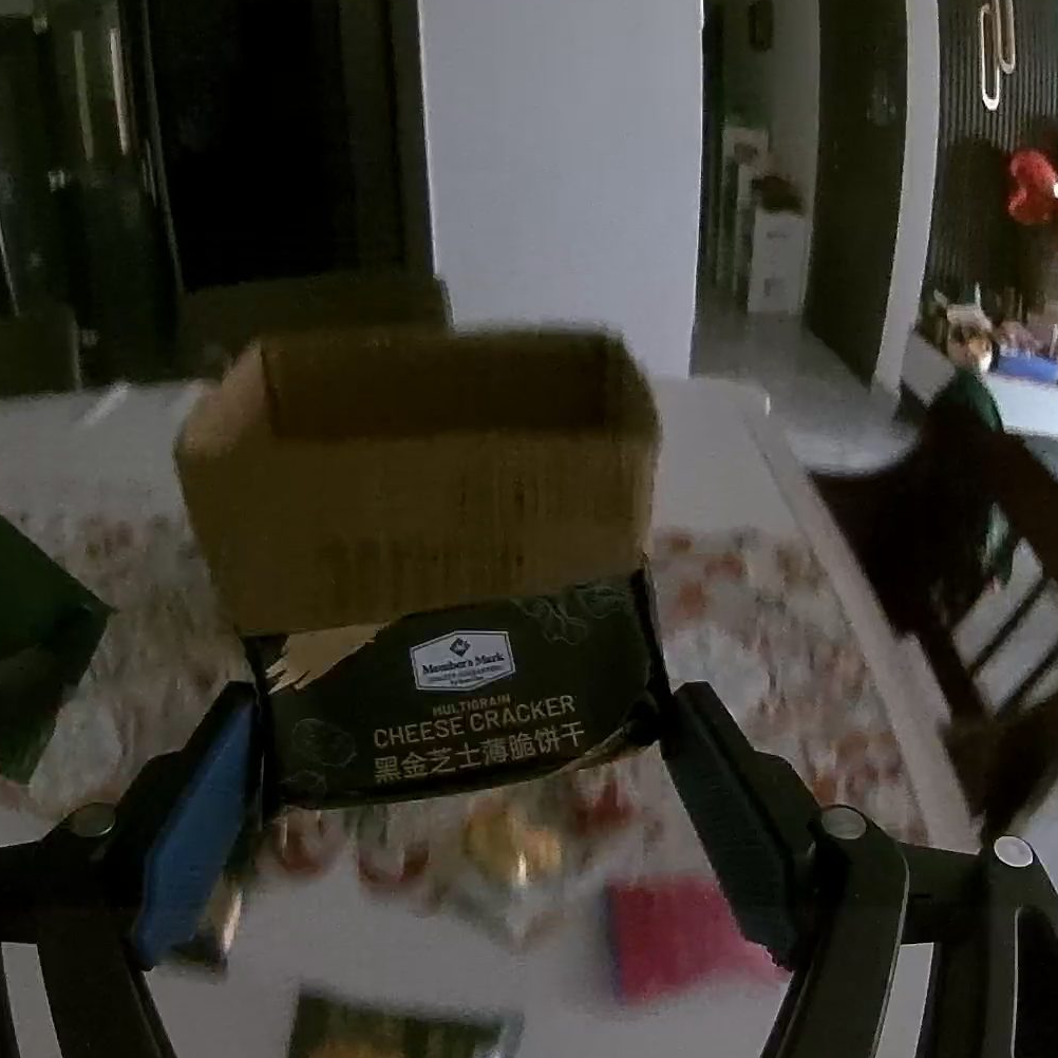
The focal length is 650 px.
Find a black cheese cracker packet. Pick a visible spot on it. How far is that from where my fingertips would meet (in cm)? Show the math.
Where the fingertips would meet: at (473, 690), depth ~ 12.9 cm
Black cheese cracker packet: at (459, 698), depth ~ 10.9 cm
Forward = object depth - fingertip depth = 10.9 - 12.9 = -2.0 cm
Right of the fingertips ~ -0.3 cm
Down from the fingertips ~ -0.4 cm
Straight-line distance = sqrt(forward**2 + right**2 + down**2) = sqrt((-2.0)**2 + (-0.3)**2 + (-0.4)**2) = 2.1 cm
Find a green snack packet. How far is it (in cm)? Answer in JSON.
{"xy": [401, 1057], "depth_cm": 18.0}
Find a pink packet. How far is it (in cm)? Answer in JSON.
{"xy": [681, 941], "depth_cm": 20.6}
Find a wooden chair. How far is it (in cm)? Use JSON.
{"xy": [1019, 587], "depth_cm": 42.3}
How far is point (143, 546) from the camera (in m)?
0.486
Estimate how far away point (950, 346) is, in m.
1.695
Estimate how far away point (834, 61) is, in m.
2.271
